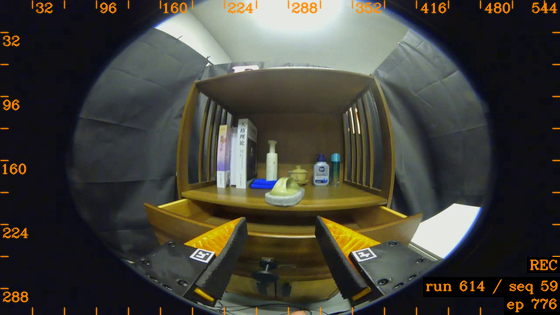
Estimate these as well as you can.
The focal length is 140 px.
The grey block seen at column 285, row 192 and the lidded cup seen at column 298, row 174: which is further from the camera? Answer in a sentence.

The lidded cup lies farther out.

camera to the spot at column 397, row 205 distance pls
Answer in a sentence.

Its depth is about 774mm.

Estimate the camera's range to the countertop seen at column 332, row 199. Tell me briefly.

335mm, roughly.

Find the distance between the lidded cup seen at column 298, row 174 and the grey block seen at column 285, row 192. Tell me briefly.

~264mm

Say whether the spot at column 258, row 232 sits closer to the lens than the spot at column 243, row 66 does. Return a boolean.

true

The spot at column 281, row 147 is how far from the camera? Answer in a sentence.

It's about 652mm away.

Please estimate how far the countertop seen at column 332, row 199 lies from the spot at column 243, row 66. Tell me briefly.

Estimated: 1698mm.

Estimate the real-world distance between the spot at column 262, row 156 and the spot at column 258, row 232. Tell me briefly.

498mm

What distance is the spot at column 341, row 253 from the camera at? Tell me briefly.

Somewhere near 73mm.

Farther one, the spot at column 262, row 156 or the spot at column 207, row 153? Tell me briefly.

Looks like the spot at column 262, row 156.

